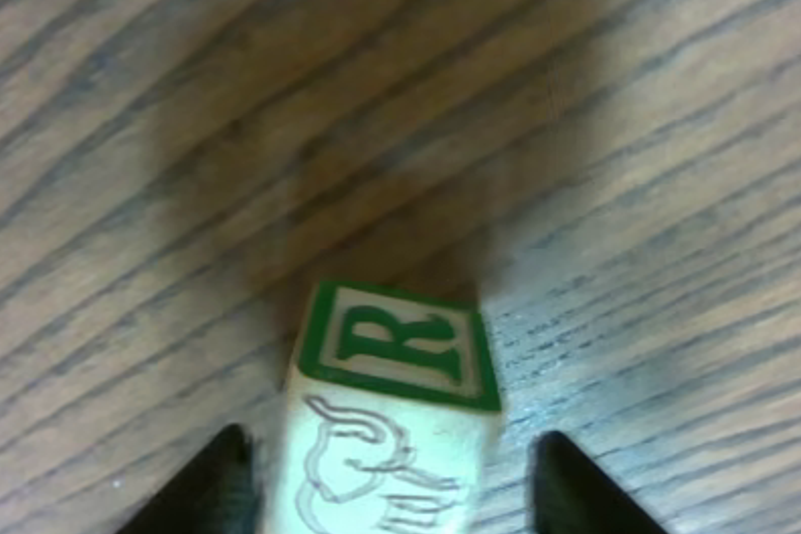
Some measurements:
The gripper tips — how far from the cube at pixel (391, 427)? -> 0.9 centimeters
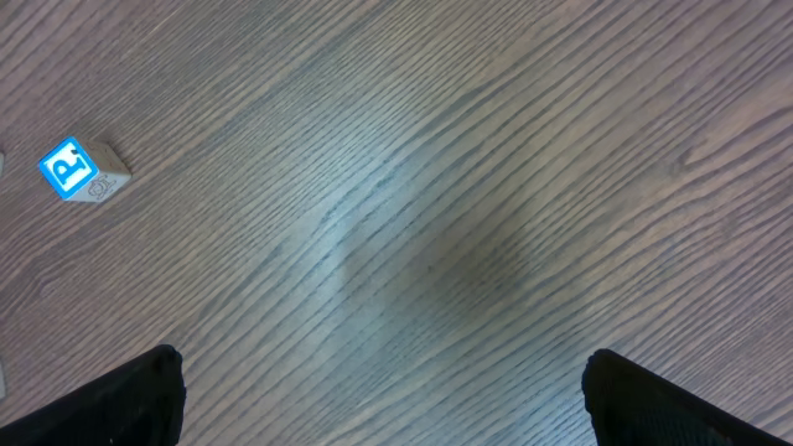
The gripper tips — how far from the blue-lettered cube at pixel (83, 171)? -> 25.5 centimeters
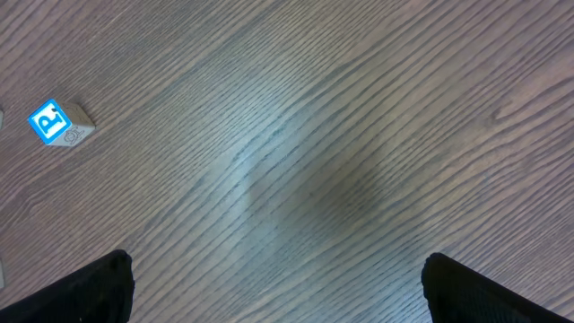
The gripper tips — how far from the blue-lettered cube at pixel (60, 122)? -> 25.6 centimeters
